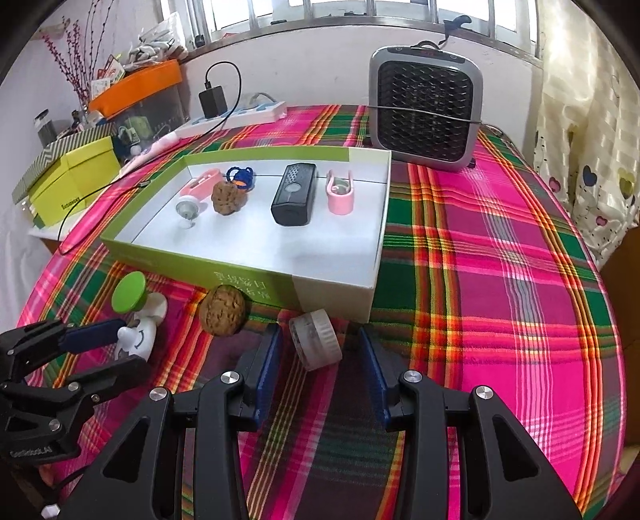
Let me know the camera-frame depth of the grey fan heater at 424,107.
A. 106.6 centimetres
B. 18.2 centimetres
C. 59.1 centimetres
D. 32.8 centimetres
B. 18.2 centimetres
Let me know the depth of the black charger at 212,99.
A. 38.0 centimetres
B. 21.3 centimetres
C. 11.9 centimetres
A. 38.0 centimetres
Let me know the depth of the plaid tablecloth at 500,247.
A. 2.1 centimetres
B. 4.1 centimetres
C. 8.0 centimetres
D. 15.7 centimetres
D. 15.7 centimetres
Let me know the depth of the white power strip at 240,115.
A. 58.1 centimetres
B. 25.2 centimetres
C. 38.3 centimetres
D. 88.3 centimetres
C. 38.3 centimetres
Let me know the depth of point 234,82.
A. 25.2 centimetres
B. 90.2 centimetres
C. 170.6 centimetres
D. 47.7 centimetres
D. 47.7 centimetres
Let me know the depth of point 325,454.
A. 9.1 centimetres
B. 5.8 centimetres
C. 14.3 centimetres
A. 9.1 centimetres
